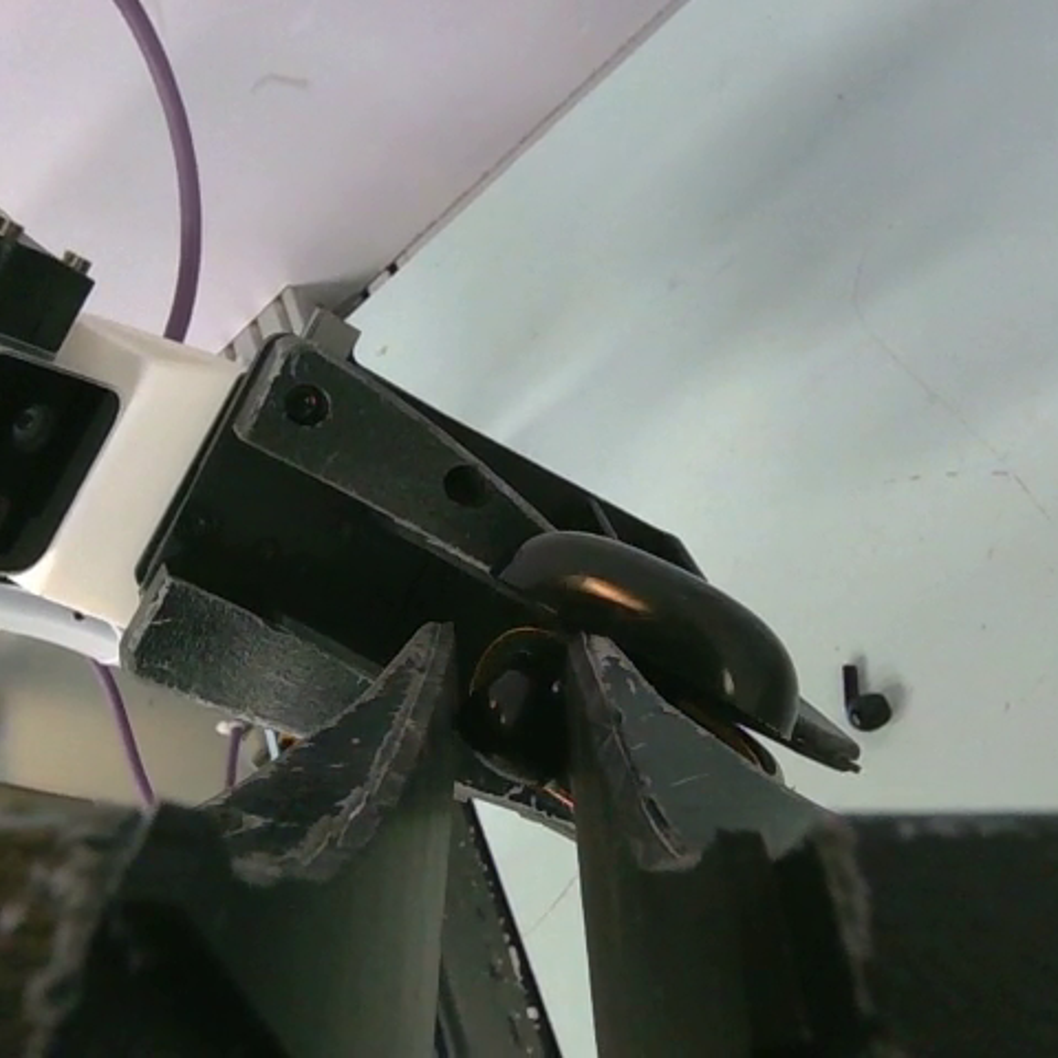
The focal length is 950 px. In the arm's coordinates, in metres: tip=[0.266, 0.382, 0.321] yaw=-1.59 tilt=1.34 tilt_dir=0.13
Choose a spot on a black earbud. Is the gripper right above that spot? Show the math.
Black earbud: pixel (867, 706)
Where the gripper would land: (534, 651)
Error right in the picture ≈ -0.017 m (measured in the arm's xy plane; from this camera angle, the point appears right of the landing spot)
Error up in the picture ≈ 0.048 m (measured in the arm's xy plane; from this camera angle, the point appears below the landing spot)
Picture right, in the arm's axes = (cos(yaw), sin(yaw)) = (cos(-1.59), sin(-1.59)) = (-0.019, -1.000)
Picture up, in the arm's axes = (-sin(yaw), cos(yaw)) = (1.000, -0.019)
Move = error right × picture right + error up × picture up = -0.017 × (-0.019, -1.000) + 0.048 × (1.000, -0.019) = (0.048, 0.016) m
Goal = tip + move = (0.266, 0.382) + (0.048, 0.016) = (0.314, 0.398) m
Length of the move = √(0.048² + 0.016²) = 0.051 m
Lined up (within 0.02 m)? 0.051 ≥ 0.02, so no
